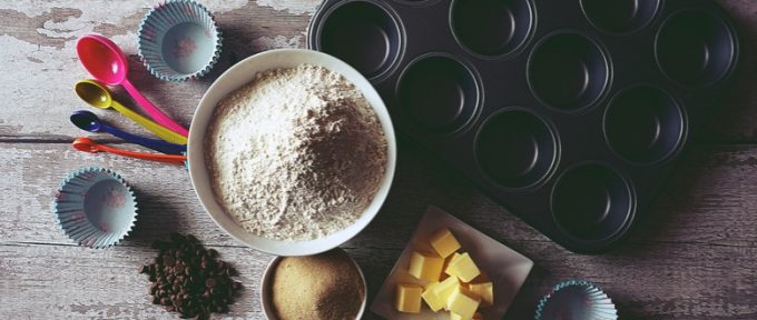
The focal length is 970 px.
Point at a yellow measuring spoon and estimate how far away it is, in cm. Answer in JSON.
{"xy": [107, 101], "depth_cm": 82.0}
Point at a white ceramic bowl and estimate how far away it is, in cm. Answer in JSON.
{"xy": [245, 78], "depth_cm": 75.4}
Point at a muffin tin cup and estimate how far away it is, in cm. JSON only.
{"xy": [592, 202], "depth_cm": 82.1}
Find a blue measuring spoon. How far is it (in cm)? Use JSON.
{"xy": [100, 127], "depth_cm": 81.8}
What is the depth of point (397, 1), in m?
0.776
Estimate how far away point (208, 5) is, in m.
0.825
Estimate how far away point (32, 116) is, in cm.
83.7
